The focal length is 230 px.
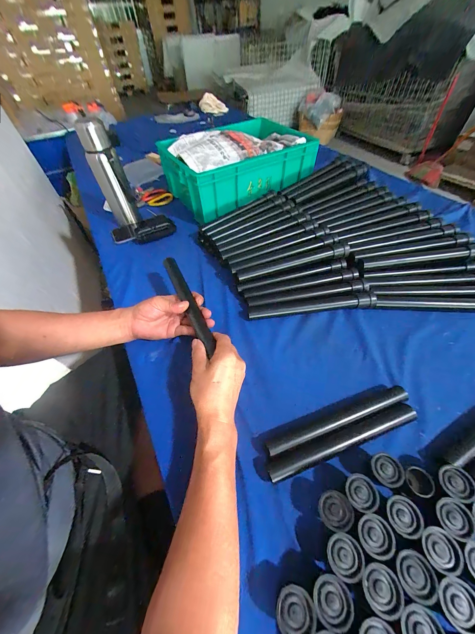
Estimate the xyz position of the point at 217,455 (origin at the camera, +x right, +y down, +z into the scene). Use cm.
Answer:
(-2.3, 15.8, 26.6)

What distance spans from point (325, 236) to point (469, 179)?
2.366 metres

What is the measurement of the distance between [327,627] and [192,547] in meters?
0.137

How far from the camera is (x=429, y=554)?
0.770 feet

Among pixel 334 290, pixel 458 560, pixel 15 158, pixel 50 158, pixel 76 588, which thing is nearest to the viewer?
pixel 458 560

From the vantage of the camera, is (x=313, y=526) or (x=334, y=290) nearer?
(x=313, y=526)

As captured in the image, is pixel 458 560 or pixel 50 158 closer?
pixel 458 560

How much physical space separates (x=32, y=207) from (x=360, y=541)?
1416 mm

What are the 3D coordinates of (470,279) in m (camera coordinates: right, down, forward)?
(0.470, -0.076, 0.469)

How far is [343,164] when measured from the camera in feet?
2.276

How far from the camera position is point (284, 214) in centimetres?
59.8

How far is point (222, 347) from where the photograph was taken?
0.339 m

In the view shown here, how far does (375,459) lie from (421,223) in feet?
1.770

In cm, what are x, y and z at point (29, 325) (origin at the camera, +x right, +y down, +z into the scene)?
(-32.4, 1.3, 36.4)

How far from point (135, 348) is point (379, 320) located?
470mm

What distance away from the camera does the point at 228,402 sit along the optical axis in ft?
1.000

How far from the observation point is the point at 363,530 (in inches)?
9.77

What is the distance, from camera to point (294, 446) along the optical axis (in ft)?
1.016

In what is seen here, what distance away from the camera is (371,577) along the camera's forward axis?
8.95 inches

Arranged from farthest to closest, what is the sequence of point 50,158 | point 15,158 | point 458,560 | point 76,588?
point 50,158
point 15,158
point 76,588
point 458,560

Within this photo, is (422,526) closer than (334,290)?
Yes

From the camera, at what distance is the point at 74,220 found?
1.292m

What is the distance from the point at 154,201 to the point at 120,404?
1.998 ft
